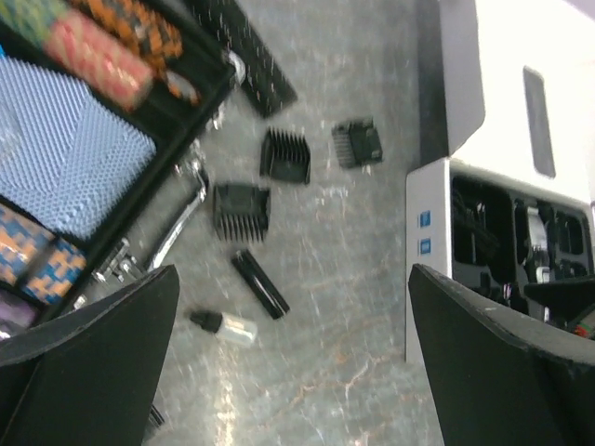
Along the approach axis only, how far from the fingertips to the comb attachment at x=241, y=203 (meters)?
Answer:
0.157m
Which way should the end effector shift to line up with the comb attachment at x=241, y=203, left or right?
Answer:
left
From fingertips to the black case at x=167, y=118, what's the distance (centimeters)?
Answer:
23.7cm
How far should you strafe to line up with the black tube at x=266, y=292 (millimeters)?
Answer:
left by 25mm
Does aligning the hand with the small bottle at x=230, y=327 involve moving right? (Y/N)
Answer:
N
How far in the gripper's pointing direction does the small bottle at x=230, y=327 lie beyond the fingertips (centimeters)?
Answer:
6.0cm
